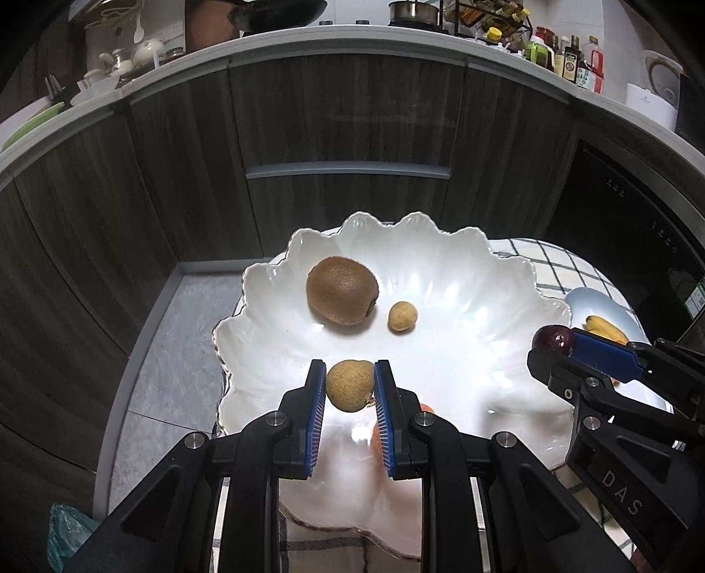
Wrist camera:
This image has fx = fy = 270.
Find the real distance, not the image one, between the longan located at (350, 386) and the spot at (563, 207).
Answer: Between the longan located at (350, 386) and the spot at (563, 207), the distance is 935mm.
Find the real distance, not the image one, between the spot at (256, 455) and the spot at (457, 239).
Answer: Between the spot at (256, 455) and the spot at (457, 239), the distance is 269mm.
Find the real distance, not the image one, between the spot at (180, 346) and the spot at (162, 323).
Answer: Between the spot at (180, 346) and the spot at (162, 323), the distance is 159mm.
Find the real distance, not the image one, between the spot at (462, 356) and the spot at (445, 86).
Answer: Between the spot at (462, 356) and the spot at (445, 86), the distance is 660mm.
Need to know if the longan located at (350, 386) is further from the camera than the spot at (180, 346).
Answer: no
